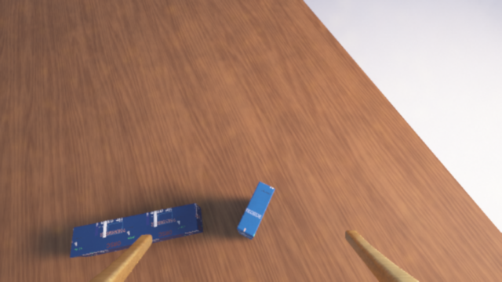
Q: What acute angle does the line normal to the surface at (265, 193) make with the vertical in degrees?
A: 0°
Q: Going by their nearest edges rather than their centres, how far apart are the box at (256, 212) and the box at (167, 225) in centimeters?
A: 5.5 centimetres
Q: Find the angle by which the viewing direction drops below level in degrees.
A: 64°
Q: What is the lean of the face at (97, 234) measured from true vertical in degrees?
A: 90°
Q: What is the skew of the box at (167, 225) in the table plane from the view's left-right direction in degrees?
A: 12°
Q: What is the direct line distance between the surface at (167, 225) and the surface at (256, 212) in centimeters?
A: 13.3 centimetres
